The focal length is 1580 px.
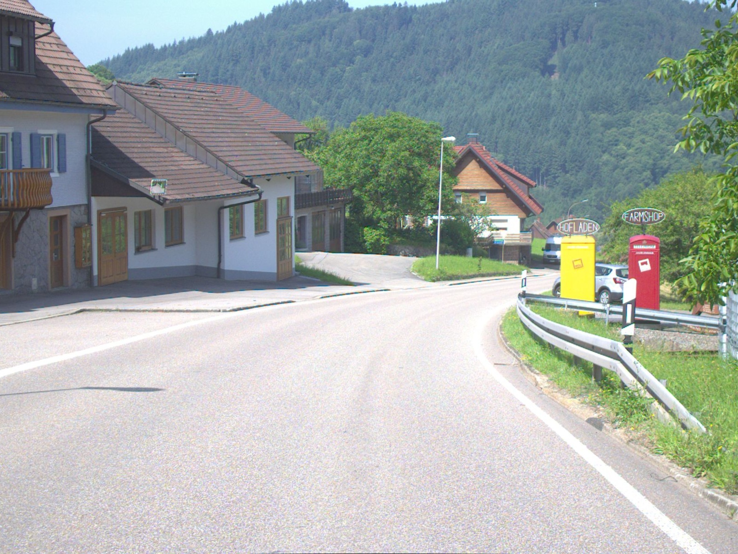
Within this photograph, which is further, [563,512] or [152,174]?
[152,174]

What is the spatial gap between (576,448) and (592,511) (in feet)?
10.4

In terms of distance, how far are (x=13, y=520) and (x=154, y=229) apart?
165 ft

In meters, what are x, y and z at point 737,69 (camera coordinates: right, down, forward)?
(3.30, -1.84, 14.17)

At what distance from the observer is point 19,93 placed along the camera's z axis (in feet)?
146

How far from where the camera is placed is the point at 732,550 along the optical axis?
8338 mm

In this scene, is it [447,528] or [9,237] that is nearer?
[447,528]

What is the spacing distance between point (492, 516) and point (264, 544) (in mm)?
1572

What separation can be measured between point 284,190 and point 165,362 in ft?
166

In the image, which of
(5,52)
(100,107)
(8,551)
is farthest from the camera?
(100,107)

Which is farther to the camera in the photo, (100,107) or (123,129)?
(123,129)

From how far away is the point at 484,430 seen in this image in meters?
13.9

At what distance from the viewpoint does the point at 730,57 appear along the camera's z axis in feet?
46.9

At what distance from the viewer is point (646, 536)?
344 inches

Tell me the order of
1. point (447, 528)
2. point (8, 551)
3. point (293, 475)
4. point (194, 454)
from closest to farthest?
point (8, 551) < point (447, 528) < point (293, 475) < point (194, 454)

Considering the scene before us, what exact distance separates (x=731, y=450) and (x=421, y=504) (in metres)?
2.45

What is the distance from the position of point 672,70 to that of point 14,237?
3380 cm

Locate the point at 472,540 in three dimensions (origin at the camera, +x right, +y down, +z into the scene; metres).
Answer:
(0.56, 1.40, 8.47)

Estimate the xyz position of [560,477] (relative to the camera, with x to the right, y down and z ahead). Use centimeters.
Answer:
(134, 139, 1106)

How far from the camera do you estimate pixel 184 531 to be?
8.54 meters

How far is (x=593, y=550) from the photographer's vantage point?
27.3 feet

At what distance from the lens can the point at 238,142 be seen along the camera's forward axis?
217 feet

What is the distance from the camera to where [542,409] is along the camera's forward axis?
53.4ft
